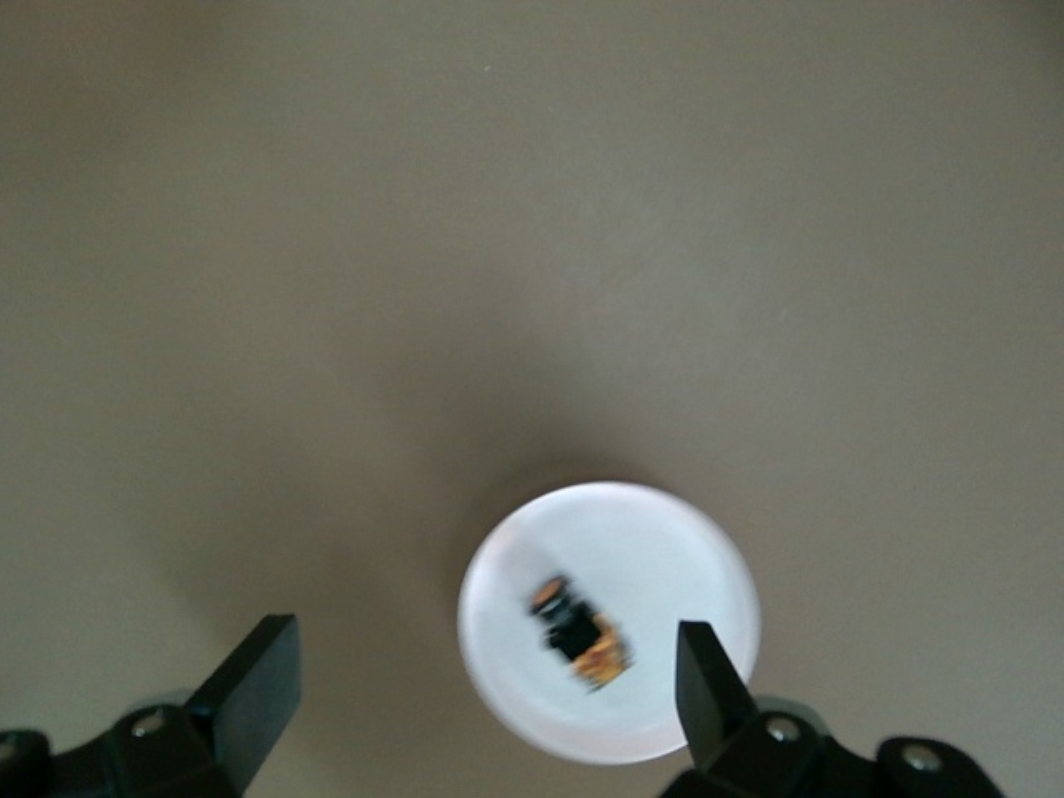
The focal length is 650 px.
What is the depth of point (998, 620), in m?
0.39
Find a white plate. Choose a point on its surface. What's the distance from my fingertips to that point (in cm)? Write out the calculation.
Where the fingertips would meet: at (493, 635), depth: about 16.4 cm
White plate: at (652, 564), depth: about 40.5 cm
Ahead = object depth - fingertip depth = 40.5 - 16.4 = 24.1 cm
Right of the fingertips: about 8.4 cm
Down from the fingertips: about 4.3 cm
Straight-line distance = sqrt(ahead^2 + right^2 + down^2) = sqrt(24.1^2 + 8.4^2 + 4.3^2) = 25.9 cm
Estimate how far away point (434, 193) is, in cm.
40.7
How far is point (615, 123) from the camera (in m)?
0.39
